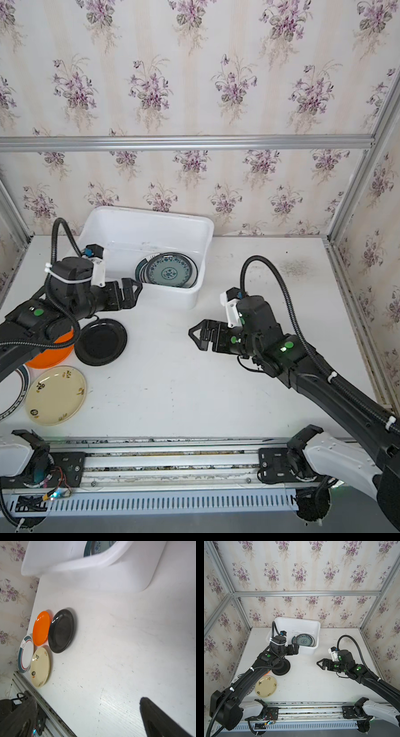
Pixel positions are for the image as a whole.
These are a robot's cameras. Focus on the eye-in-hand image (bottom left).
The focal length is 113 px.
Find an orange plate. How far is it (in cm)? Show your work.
Location: (41, 629)
Edges: (37, 646), (45, 611)
Size in the image = √((45 − 37)² + (646 − 611)²) = 36 px
Physical size ≈ 15.1 cm
Depth = focal length × physical size ÷ size in the image = 113 × 15.1 ÷ 36 = 47.4 cm
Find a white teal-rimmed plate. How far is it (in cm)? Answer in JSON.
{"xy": [25, 654], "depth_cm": 60.0}
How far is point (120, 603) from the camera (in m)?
0.284
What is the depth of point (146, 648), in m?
0.228
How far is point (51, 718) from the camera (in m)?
0.380
